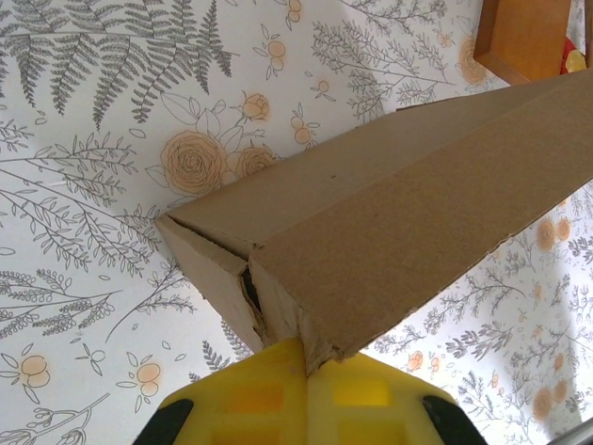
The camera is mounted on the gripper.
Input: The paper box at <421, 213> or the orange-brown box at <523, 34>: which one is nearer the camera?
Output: paper box
